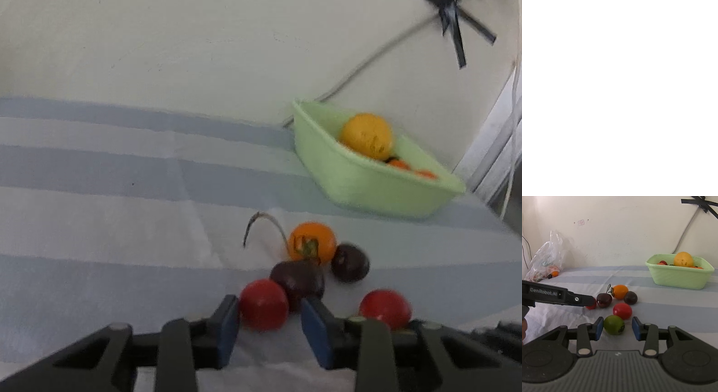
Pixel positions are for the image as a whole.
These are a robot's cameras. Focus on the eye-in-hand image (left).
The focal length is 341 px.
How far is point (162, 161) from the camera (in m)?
0.261
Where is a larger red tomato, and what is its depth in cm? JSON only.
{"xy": [384, 308], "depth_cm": 17.6}
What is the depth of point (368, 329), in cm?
9.3
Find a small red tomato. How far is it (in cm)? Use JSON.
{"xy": [263, 310], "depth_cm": 14.6}
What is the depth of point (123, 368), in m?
0.074
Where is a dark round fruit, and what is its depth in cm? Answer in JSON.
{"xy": [350, 262], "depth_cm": 21.1}
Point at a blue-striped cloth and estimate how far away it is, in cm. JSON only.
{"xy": [40, 208], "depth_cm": 17.2}
